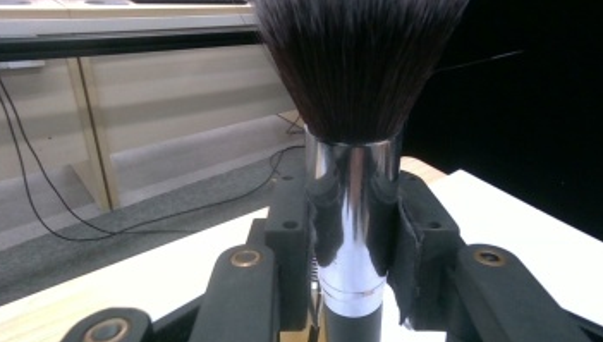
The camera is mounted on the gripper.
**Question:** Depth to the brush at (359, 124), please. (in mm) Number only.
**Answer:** 74

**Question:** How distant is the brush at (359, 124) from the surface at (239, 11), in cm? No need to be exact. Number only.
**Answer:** 145

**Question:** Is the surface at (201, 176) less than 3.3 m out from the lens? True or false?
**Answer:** True.

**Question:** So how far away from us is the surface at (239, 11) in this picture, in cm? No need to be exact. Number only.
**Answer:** 138

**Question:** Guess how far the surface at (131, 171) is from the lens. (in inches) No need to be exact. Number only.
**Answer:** 63

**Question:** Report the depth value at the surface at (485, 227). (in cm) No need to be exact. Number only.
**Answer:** 47

